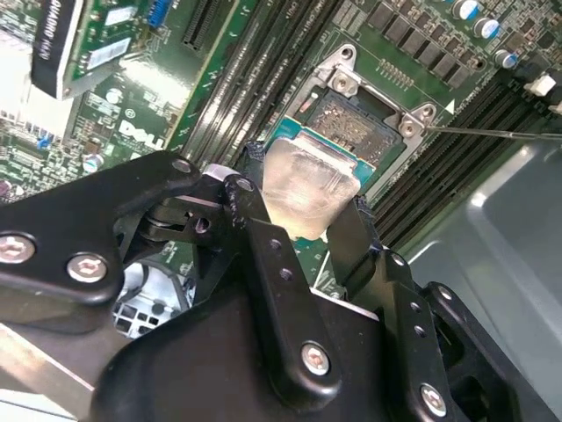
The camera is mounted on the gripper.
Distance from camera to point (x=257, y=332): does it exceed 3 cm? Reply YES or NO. YES.
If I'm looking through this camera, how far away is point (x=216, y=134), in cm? 19.6 cm.
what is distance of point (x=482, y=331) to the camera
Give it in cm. 10.1 cm.
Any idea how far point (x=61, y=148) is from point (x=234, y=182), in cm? 14.9 cm.
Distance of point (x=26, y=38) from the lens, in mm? 169 mm.
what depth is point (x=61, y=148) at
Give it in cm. 20.3 cm.
